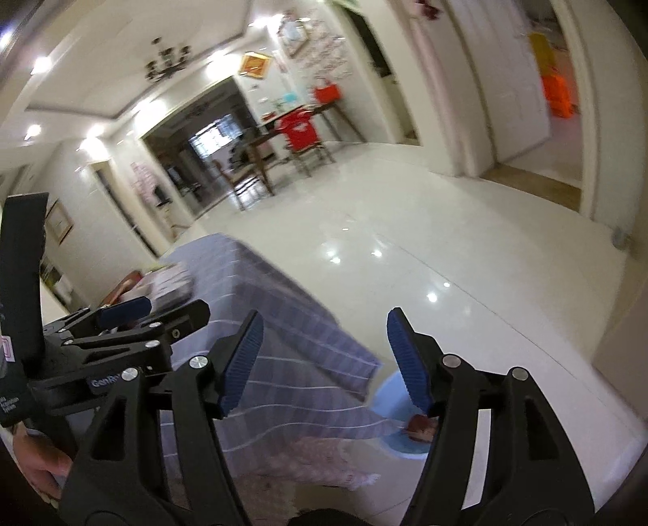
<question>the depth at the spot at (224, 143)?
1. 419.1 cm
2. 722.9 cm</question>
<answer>1</answer>
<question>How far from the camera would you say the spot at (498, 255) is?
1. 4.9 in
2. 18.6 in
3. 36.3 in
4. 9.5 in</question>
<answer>3</answer>
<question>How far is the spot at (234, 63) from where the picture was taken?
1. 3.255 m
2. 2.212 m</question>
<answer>1</answer>
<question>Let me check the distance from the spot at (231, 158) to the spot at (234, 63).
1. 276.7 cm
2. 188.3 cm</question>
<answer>2</answer>
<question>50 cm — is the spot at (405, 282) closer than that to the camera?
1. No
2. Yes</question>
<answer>1</answer>
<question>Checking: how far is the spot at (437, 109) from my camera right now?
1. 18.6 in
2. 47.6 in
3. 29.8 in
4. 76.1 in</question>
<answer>2</answer>
